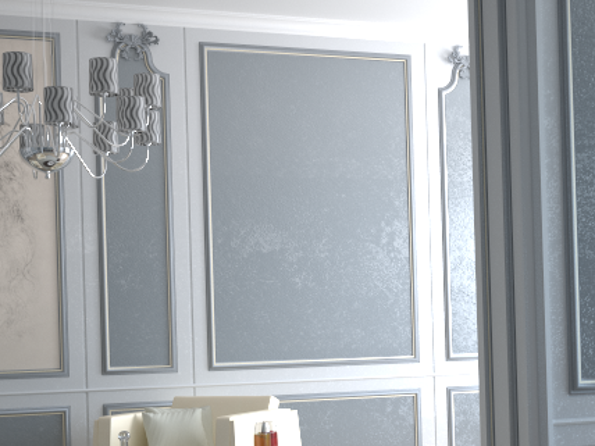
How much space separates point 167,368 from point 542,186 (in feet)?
12.1

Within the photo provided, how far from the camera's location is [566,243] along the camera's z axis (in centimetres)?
354

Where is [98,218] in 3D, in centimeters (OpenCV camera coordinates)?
(-108, -2, 679)

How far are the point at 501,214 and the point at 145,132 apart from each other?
7.36 feet

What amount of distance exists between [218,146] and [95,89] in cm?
205

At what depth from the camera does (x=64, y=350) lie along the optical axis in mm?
6652

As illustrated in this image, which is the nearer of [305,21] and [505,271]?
[505,271]

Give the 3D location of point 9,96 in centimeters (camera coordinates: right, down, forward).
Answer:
(-152, -66, 671)

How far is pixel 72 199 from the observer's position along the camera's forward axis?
676cm

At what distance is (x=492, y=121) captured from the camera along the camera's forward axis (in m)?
3.71

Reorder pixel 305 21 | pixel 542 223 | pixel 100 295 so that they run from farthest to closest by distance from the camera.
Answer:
pixel 305 21 → pixel 100 295 → pixel 542 223

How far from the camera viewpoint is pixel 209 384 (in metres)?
6.89

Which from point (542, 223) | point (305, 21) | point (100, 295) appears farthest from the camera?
point (305, 21)

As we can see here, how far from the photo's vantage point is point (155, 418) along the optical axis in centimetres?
619

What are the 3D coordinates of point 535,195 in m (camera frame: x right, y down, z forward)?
(0.69, -0.08, 3.54)

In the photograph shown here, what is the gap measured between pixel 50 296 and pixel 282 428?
1485 mm

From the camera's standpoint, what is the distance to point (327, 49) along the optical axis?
7307 millimetres

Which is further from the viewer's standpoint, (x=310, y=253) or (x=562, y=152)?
(x=310, y=253)

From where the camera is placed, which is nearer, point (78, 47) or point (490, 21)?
point (490, 21)

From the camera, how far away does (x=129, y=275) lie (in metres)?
6.82

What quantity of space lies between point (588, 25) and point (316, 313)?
3747 millimetres

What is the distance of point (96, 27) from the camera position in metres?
6.89

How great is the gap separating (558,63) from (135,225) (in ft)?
12.1
